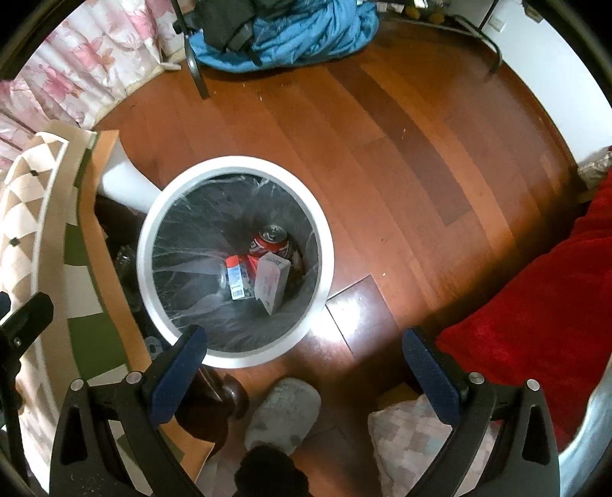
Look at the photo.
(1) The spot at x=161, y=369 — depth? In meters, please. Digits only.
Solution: 0.068
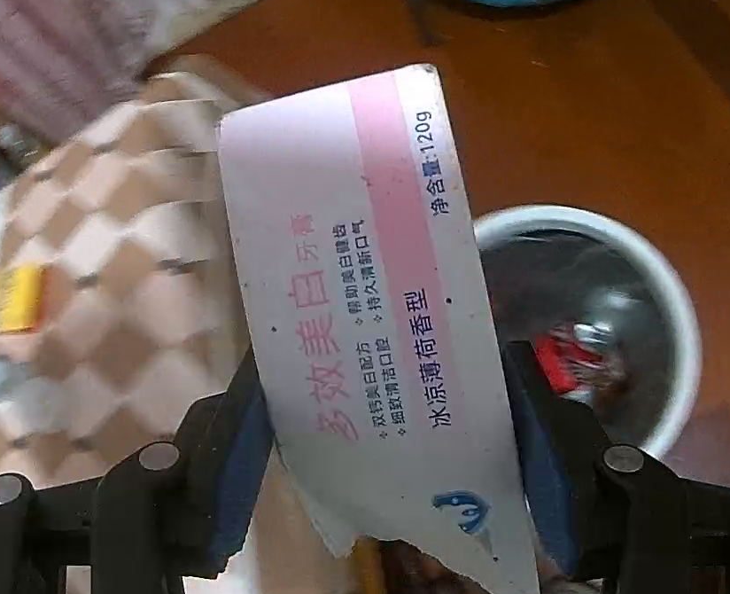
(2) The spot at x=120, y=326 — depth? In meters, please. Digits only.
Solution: 0.341
